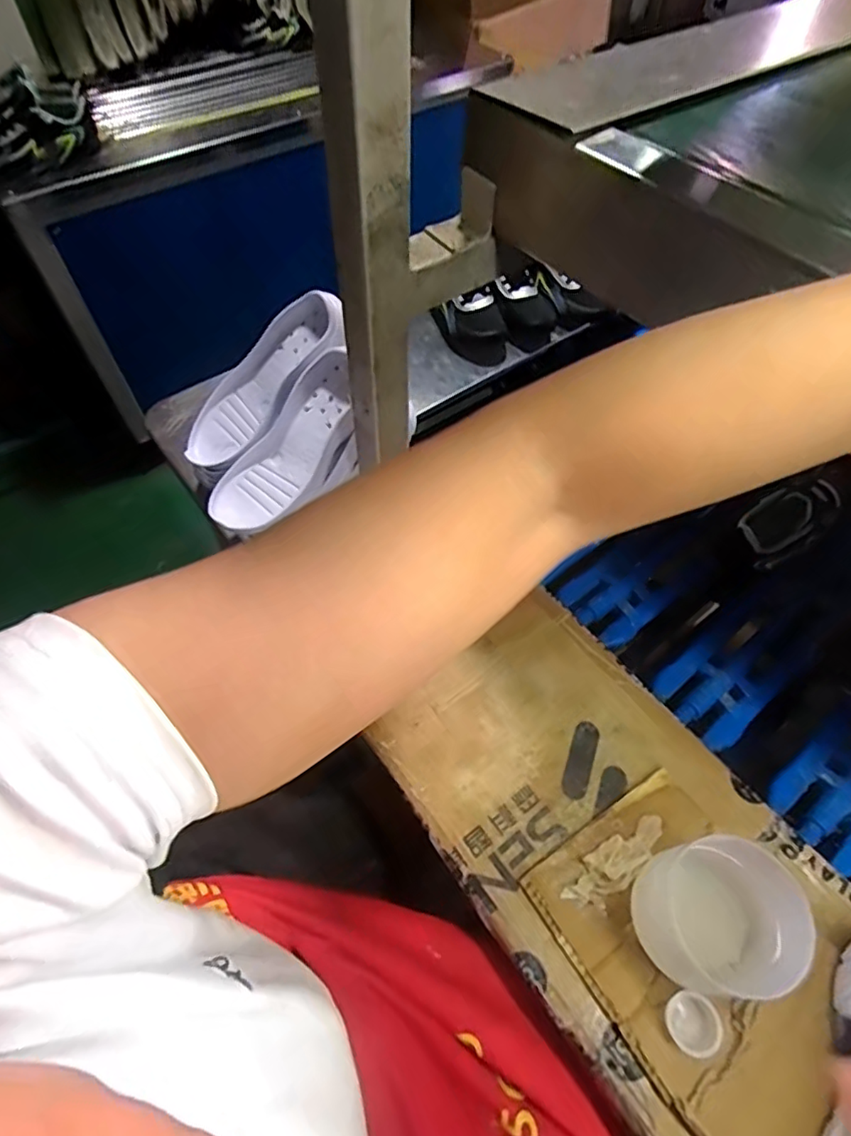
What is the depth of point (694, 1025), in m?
0.402
